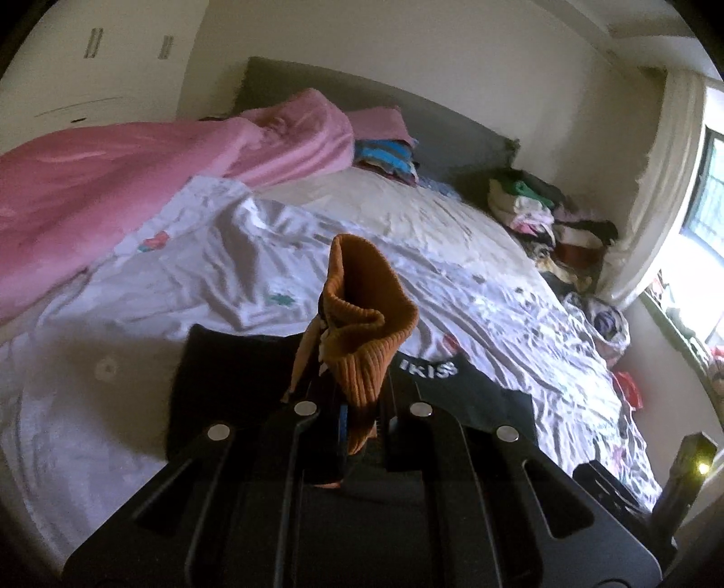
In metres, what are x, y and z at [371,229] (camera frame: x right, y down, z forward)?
(0.029, -0.170, 0.794)

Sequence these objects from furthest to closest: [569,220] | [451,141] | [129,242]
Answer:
[451,141] > [569,220] > [129,242]

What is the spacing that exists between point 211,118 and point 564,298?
9.538ft

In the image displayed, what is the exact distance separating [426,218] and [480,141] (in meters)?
1.173

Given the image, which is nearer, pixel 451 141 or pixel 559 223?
pixel 559 223

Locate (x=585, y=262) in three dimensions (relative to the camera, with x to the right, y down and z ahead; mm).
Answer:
(1579, -188, 1489)

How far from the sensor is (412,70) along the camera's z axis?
1.592 m

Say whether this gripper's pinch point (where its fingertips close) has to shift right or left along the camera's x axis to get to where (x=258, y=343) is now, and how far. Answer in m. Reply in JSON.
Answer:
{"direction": "left", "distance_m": 0.114}

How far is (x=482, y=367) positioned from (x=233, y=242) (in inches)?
19.46

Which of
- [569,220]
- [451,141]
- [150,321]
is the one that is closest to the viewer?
[150,321]

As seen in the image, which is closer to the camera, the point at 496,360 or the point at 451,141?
the point at 496,360

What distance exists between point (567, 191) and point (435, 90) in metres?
1.526

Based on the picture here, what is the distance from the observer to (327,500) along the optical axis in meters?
0.191

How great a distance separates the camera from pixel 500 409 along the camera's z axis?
340 mm

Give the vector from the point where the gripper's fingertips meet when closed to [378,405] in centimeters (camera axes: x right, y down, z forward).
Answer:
(0.6, 0.5, -4.0)

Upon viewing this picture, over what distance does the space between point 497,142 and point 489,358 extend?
193.6cm

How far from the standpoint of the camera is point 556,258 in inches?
58.90

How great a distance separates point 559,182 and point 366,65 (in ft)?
6.351

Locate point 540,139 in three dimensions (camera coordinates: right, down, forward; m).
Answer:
(1.535, -1.285, 1.772)

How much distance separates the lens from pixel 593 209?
144.2 cm

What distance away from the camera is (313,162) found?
39.77 inches

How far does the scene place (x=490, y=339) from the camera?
0.494m

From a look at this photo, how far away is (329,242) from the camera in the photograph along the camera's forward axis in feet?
1.866

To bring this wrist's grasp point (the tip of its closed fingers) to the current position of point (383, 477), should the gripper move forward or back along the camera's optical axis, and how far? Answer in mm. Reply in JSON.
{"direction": "forward", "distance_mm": 92}

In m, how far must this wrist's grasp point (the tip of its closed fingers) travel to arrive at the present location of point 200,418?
0.190

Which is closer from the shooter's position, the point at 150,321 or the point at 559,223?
the point at 150,321

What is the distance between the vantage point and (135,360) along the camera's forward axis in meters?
0.232
